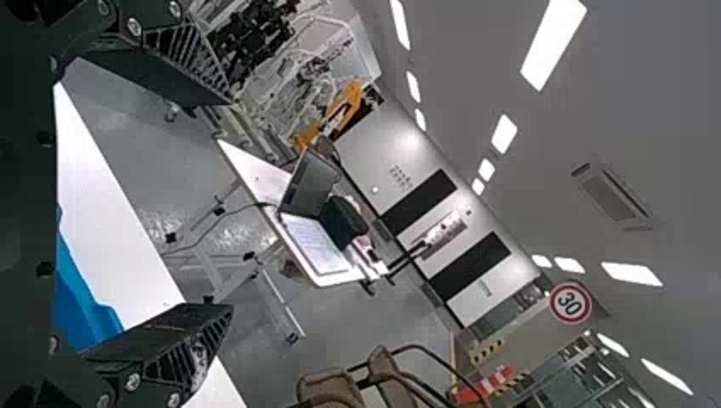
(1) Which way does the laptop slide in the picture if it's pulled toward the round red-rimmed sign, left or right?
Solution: Right
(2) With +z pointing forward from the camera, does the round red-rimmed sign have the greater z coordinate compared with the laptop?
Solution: Yes
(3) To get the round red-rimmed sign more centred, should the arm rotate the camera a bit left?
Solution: No
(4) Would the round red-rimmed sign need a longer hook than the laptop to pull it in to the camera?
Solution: Yes
